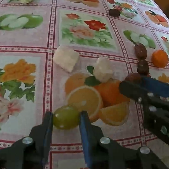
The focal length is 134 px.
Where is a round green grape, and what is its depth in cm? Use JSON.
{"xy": [66, 117], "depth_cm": 11.0}
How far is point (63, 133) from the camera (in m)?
0.131
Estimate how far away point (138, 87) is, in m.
0.130
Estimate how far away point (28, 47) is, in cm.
17.5
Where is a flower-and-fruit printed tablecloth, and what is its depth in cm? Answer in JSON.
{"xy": [15, 35], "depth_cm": 18.3}
